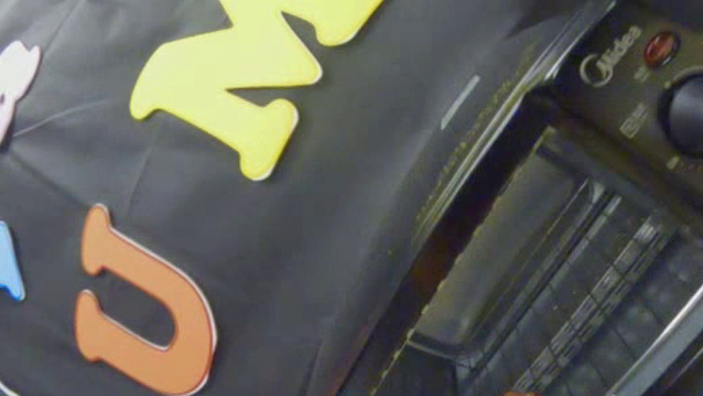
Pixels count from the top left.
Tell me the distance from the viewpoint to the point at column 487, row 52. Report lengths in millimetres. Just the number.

513

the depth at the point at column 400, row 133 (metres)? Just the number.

0.549

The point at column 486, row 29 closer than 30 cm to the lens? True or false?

false

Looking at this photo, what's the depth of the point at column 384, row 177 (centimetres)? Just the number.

55.9

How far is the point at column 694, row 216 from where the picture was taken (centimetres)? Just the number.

13.8

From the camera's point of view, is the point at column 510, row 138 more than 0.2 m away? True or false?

false

